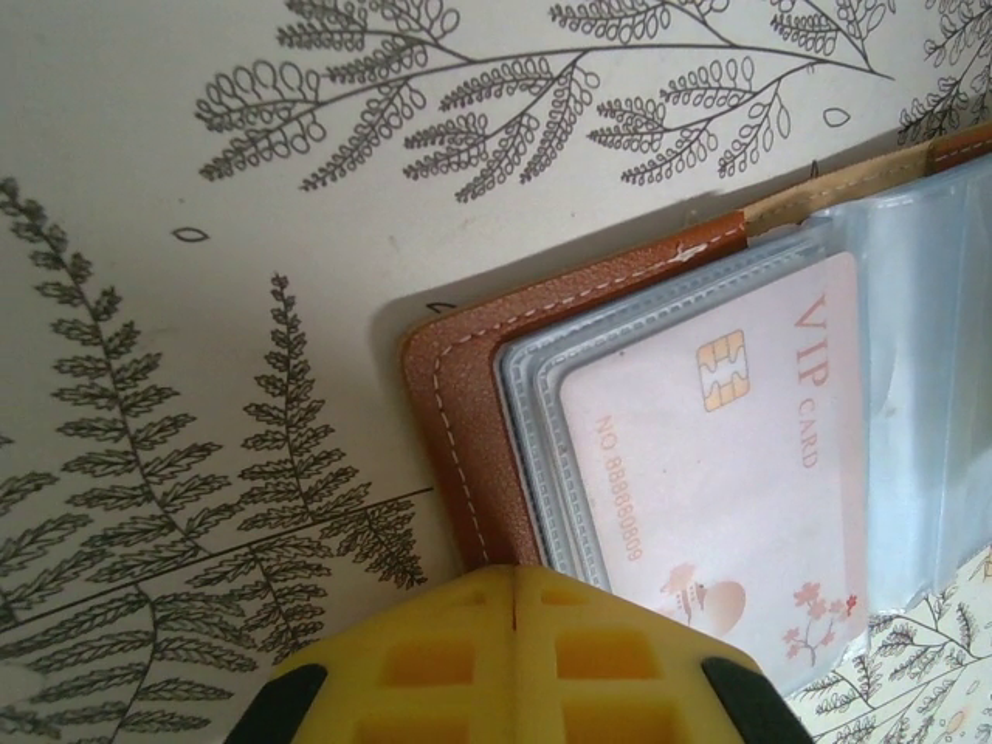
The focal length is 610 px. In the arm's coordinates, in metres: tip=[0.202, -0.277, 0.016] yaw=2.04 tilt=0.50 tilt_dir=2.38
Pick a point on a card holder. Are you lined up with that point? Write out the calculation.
Card holder: at (450, 406)
Going straight down, the gripper lands at: (499, 577)
Gap right in the picture ≈ -0.009 m
Gap up in the picture ≈ 0.033 m
Picture right, in the arm's axes = (cos(yaw), sin(yaw)) = (cos(2.04), sin(2.04)) = (-0.452, 0.892)
Picture up, in the arm's axes = (-sin(yaw), cos(yaw)) = (-0.892, -0.452)
Move = gap right * picture right + gap up * picture up = -0.009 * (-0.452, 0.892) + 0.033 * (-0.892, -0.452) = (-0.025, -0.023) m
New position = tip + move = (0.202, -0.277) + (-0.025, -0.023) = (0.177, -0.300) m
Length of the move = sqrt((-0.025)^2 + (-0.023)^2) = 0.034 m
Lined up (within 0.02 m)? 0.034 >= 0.02, so no
